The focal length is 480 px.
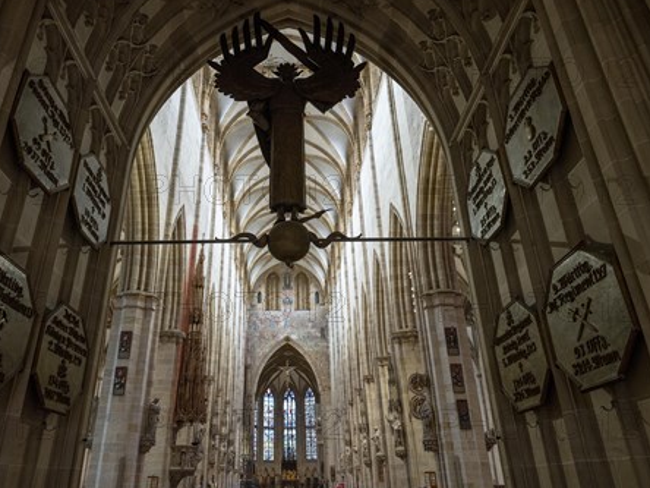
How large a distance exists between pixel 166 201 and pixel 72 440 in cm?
1022

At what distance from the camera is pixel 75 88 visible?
496cm

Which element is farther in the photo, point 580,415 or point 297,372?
point 297,372

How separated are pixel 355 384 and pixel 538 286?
2324 cm

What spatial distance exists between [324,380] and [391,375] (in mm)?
22273

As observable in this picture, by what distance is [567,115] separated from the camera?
400 centimetres

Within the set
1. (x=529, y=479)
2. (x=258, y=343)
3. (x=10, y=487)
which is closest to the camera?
(x=10, y=487)

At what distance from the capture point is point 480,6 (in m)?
5.59

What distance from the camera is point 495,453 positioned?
86.0 ft

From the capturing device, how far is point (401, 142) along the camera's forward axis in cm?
1539

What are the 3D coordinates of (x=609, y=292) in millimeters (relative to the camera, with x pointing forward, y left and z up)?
(3328, -1866, -325)

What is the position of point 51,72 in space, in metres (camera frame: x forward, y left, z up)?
(4.54, 2.63, 1.64)

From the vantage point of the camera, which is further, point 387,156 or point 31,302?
point 387,156

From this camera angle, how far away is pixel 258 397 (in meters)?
46.0

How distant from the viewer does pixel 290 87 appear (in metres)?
4.49

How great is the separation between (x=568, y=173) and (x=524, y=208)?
0.59 metres

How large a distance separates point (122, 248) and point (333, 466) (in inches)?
1233

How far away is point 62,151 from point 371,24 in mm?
4629

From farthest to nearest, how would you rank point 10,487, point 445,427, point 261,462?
1. point 261,462
2. point 445,427
3. point 10,487

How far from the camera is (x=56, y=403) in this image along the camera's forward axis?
13.7ft

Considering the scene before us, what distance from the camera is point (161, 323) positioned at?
14869 mm

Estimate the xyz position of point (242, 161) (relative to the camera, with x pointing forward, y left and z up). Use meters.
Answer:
(27.08, 4.68, 4.57)

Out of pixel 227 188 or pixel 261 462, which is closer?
pixel 227 188
